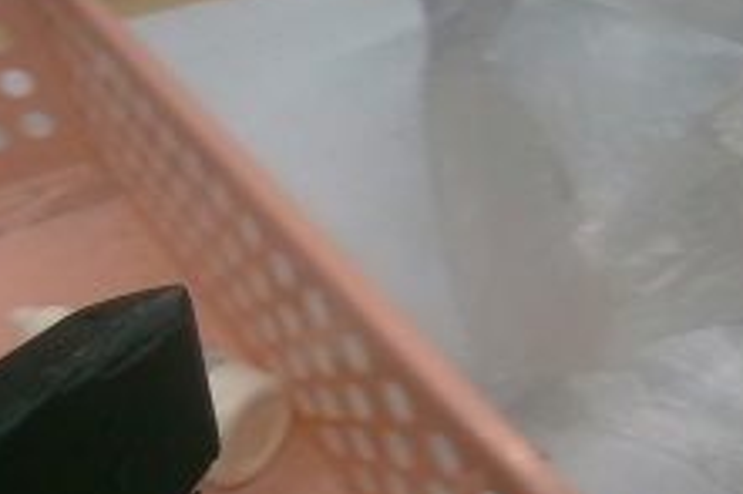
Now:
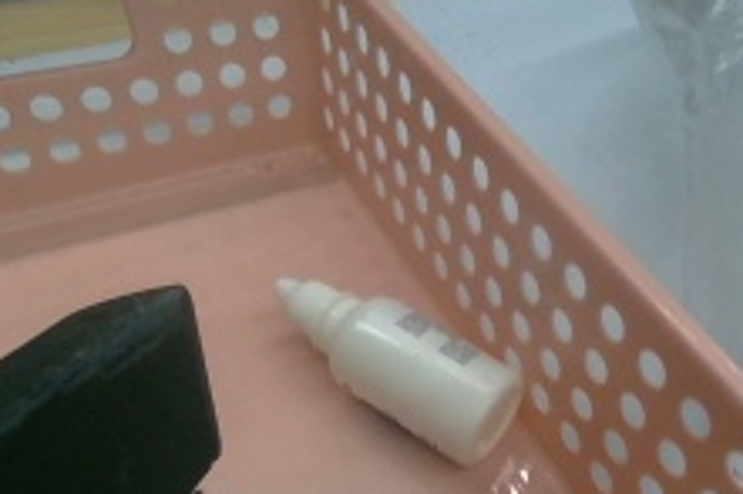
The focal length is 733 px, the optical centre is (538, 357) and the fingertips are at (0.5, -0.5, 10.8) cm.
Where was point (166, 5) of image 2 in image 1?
out of view
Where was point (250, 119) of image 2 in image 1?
[4, 141]
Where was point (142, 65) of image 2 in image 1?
out of view
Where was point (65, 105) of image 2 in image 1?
out of view
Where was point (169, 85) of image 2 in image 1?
out of view
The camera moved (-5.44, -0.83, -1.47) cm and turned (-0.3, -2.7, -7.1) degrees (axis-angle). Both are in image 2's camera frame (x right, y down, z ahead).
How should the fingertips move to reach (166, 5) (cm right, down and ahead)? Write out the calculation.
Match in image 1: out of view, so can't triangulate
Depth by eye ≈ 23.4 cm
Right of the camera ≈ -12.0 cm
Down from the camera ≈ -11.4 cm
Offset = (right, down, depth) - fingertips = (-12.0, -11.4, 23.4) - (0.5, -0.5, 10.8) = (-12.5, -10.9, 12.6) cm
If I closed now, would that point be between the fingertips? no
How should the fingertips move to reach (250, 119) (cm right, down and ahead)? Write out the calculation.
Match in image 1: (4, 141)
Lens distortion: small
Corrected for the turn = (4, 141) rotated by (0.3, 2.7, 7.1) degrees = (84, 83)
Shift in x = 84 - 250 = -166 px
Pixels from centre = 84 - 538 = -454 px
Depth = (focal length · move right - pixels from centre · move ahead) / shift = (733 · (-5.44) - (-454) · (-1.47)) / (-166) = (-3987.52 - 667.38) / (-166) = -4654.9 / (-166) = 28.0 cm
Right of the camera = (x - centre x) · depth / focal length = (250 - 538) · 28.0 / 733 = -11.0 cm
Down from the camera = (y - centre y) · depth / focal length = (119 - 357) · 28.0 / 733 = -9.1 cm
Offset = (right, down, depth) - fingertips = (-11.0, -9.1, 28.0) - (0.5, -0.5, 10.8) = (-11.5, -8.6, 17.2) cm
If I closed now, would that point be between the fingertips? no
